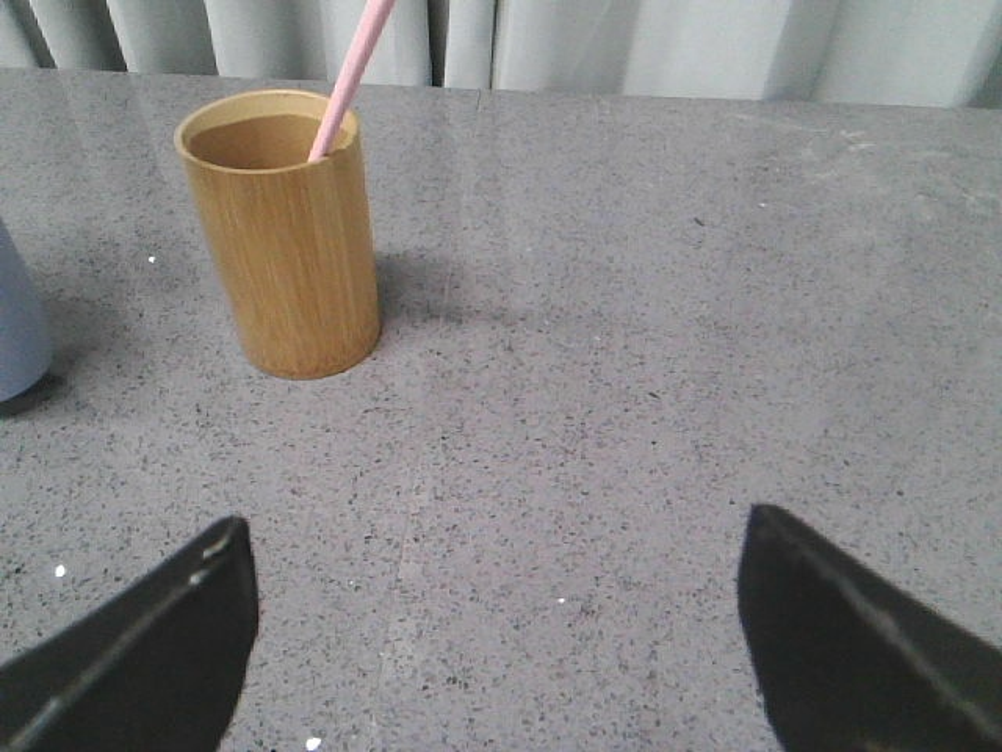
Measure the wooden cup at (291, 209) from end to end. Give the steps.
Real span ≈ 14.6 cm
Opposite edges: (252, 92), (345, 368)
Span in pixels = √((345 − 252)² + (368 − 92)²) = 291 px
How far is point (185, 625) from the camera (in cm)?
8.8
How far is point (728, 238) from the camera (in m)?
0.524
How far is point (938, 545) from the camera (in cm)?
35.2
